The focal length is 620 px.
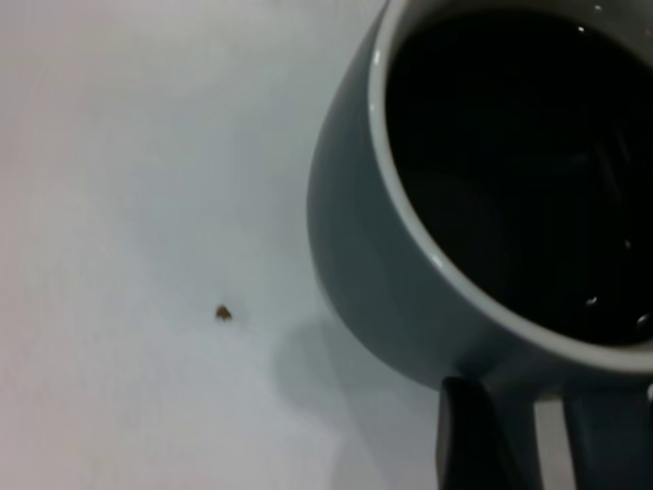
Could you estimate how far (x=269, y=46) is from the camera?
0.21 m

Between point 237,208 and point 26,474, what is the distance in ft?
0.31

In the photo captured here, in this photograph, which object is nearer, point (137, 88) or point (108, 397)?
point (108, 397)

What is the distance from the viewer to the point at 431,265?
110 mm

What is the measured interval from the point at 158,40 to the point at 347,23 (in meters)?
0.06

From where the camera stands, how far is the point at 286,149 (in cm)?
19.9

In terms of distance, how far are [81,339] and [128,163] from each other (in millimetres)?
55

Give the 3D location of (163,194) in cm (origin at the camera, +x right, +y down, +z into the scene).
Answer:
(-4.8, -1.7, 19.2)

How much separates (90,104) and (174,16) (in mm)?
40

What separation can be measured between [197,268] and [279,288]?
0.03m

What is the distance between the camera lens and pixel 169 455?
0.18 m

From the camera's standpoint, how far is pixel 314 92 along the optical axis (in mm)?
203

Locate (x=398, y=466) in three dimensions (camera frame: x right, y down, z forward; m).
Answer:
(0.023, 0.063, 0.182)

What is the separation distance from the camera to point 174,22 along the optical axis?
0.20 metres

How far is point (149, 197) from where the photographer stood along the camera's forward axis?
7.52 inches

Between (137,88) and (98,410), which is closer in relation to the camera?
(98,410)

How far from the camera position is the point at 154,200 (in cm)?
19.1

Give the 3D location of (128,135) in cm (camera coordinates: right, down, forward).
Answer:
(-6.0, -3.6, 19.4)

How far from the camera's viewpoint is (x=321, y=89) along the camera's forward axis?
0.670ft

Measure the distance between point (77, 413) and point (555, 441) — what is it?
0.468 feet
